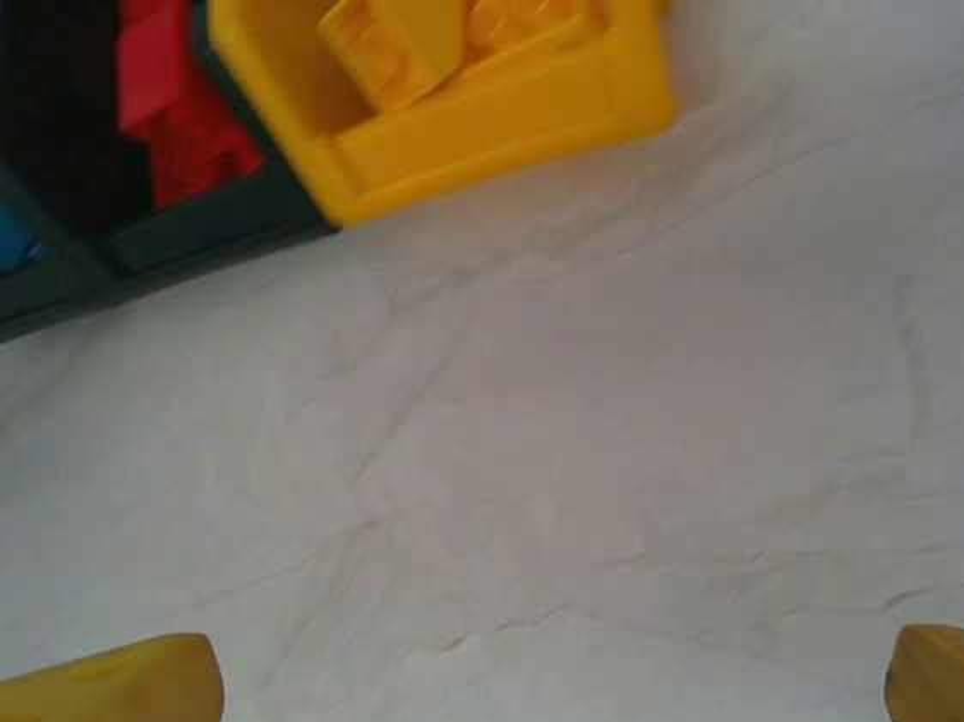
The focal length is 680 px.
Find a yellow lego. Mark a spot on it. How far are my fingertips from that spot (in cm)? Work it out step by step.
Where the fingertips would meet: pixel (551, 668), depth ~ 9.3 cm
Yellow lego: pixel (398, 47), depth ~ 19.3 cm
Ahead = object depth - fingertip depth = 19.3 - 9.3 = 10.0 cm
Right of the fingertips ~ -4.3 cm
Down from the fingertips ~ -14.1 cm
Straight-line distance = sqrt(ahead**2 + right**2 + down**2) = sqrt(10.0**2 + (-4.3)**2 + (-14.1)**2) = 17.8 cm
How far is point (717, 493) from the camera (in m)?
0.199
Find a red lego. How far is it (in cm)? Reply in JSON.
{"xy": [174, 110], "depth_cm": 23.8}
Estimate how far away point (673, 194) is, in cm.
21.4
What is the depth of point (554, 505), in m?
0.221
